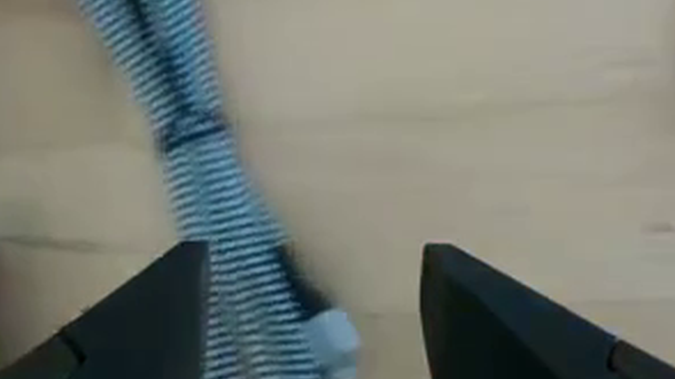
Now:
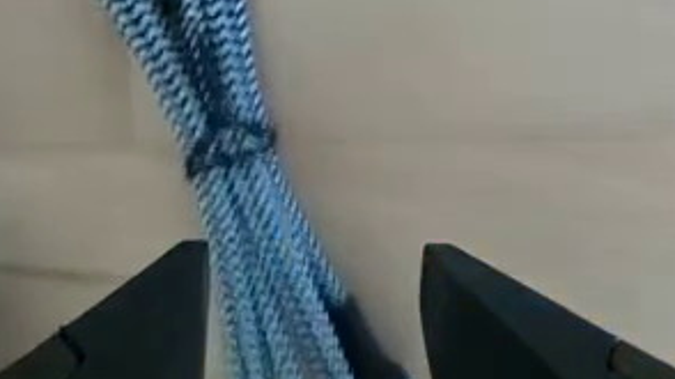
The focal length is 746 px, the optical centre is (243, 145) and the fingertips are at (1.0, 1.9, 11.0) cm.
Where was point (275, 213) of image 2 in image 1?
[229, 178]
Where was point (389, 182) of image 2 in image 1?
[319, 156]
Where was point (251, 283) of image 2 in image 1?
[211, 238]
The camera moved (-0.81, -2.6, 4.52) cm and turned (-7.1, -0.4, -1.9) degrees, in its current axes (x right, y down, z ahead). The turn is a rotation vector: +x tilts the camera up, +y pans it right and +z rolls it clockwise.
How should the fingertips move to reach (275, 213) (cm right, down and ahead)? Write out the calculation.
Same point in image 1: (229, 178)
Lens distortion: small
With the camera's turn undone = (229, 178) rotated by (7.1, 0.4, 1.9) degrees = (235, 85)
Parallax in y = 85 - 213 = -128 px
Pixels from centre = 85 - 145 = -60 px
Depth = (focal length × move down - pixels from centre × move ahead) / parallax = (746 × (-2.6) - (-60) × 4.52) / (-128) = (-1939.6 - (-271.2)) / (-128) = -1668.4 / (-128) = 13.0 cm
Right of the camera = (x - centre x) × depth / focal length = (275 - 243) × 13.0 / 746 = 0.6 cm
Down from the camera = (y - centre y) × depth / focal length = (213 - 145) × 13.0 / 746 = 1.2 cm
From the fingertips = (right, down, depth) - fingertips = (0.6, 1.2, 13.0) - (1.0, 1.9, 11.0) = (-0.4, -0.7, 2.0) cm
Between the fingers? no
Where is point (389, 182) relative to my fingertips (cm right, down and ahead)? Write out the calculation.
Same point in image 1: (319, 156)
Lens distortion: small
With the camera's turn undone = (319, 156) rotated by (7.1, 0.4, 1.9) degrees = (326, 66)
Parallax in y = 66 - 182 = -116 px
Pixels from centre = 66 - 145 = -79 px
Depth = (focal length × move down - pixels from centre × move ahead) / parallax = (746 × (-2.6) - (-79) × 4.52) / (-116) = (-1939.6 - (-357.08)) / (-116) = -1582.52 / (-116) = 13.6 cm
Right of the camera = (x - centre x) × depth / focal length = (389 - 243) × 13.6 / 746 = 2.7 cm
Down from the camera = (y - centre y) × depth / focal length = (182 - 145) × 13.6 / 746 = 0.7 cm
From the fingertips = (right, down, depth) - fingertips = (2.7, 0.7, 13.6) - (1.0, 1.9, 11.0) = (1.7, -1.2, 2.6) cm
Between the fingers? no
